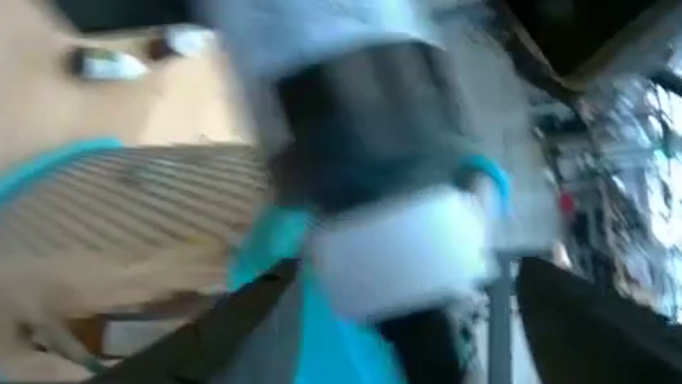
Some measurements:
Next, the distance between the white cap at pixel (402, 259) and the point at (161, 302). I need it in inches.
Roughly 6.0 inches
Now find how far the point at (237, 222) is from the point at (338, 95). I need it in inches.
Roughly 4.8 inches
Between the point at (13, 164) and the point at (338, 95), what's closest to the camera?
The point at (338, 95)
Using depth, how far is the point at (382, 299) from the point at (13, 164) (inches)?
Roughly 10.9 inches
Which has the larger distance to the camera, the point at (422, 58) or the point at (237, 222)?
The point at (237, 222)
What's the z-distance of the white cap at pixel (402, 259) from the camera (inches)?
Roughly 2.9 inches
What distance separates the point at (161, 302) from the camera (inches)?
Roughly 8.0 inches
